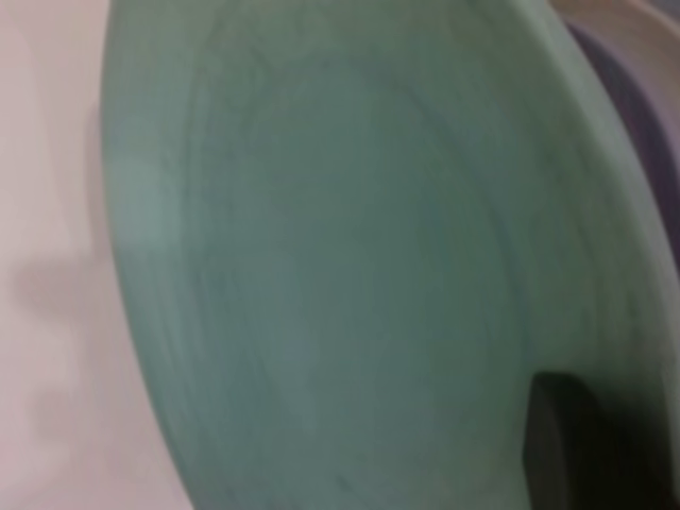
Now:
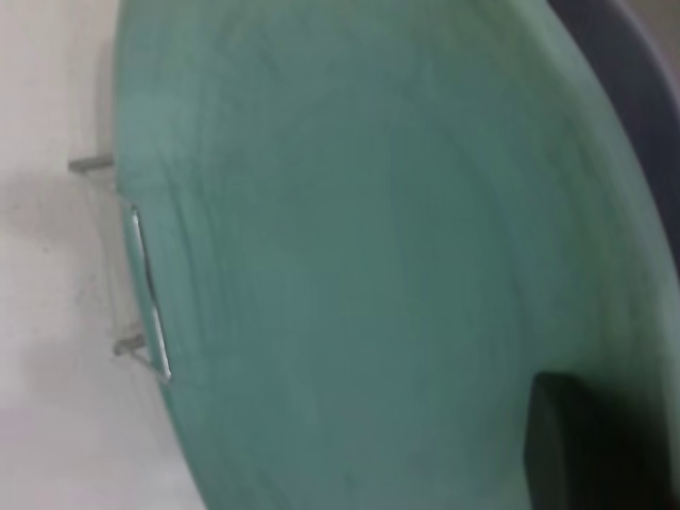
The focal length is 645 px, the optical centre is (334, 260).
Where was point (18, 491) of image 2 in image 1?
[179, 488]
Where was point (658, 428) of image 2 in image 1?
on the gripper
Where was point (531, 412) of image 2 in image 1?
on the gripper
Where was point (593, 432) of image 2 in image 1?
on the gripper
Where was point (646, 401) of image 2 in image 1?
on the gripper
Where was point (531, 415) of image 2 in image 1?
on the gripper
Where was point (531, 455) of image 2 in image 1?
on the gripper
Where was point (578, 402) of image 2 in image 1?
on the gripper
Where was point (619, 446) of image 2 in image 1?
on the gripper
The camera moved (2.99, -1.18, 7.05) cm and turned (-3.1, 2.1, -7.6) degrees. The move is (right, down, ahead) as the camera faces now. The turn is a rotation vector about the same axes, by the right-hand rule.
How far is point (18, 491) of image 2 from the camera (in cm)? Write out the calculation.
Match in image 1: (179, 488)
Lens distortion: small
Without the rotation = (179, 488) rotated by (3.1, -2.1, 7.6) degrees = (130, 428)
Shift in x = 130 - 18 = 112 px
Pixels from centre = 130 - 334 = -204 px
Depth = (focal length · move right - pixels from centre · move ahead) / shift = (645 · 2.99 - (-204) · 7.05) / 112 = (1928.55 - (-1438.2)) / 112 = 3366.75 / 112 = 30.1 cm
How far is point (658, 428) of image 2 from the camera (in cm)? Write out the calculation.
Match in image 1: it moves with the camera, so can't triangulate
Depth by eye ≈ 11.0 cm
